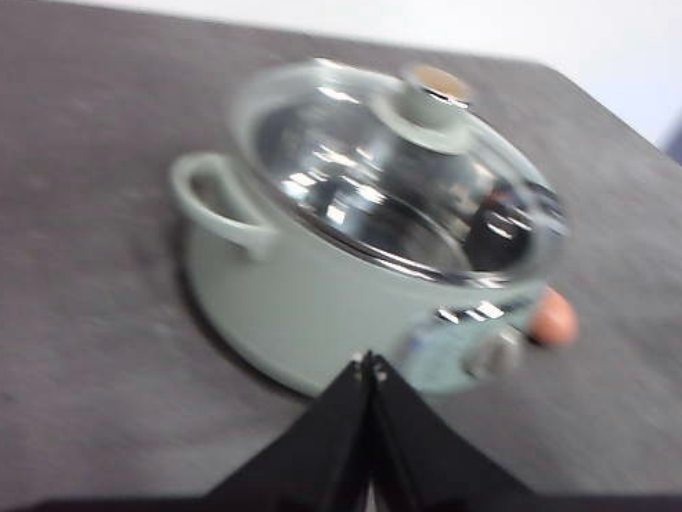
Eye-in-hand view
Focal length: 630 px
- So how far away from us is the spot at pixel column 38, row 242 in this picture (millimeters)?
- About 448 millimeters from the camera.
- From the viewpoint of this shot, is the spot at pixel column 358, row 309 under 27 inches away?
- Yes
